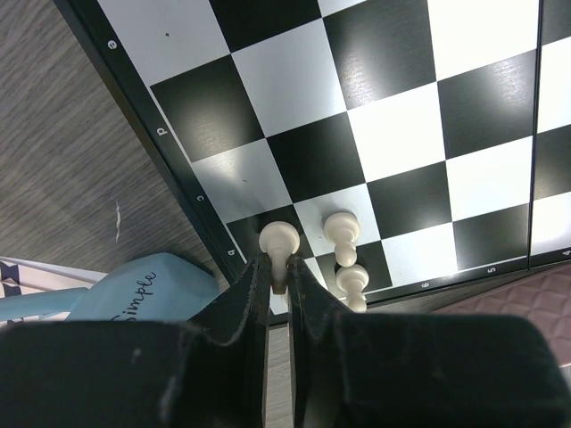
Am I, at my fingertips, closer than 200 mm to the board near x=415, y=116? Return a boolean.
True
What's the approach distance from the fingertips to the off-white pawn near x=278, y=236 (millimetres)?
7 mm.
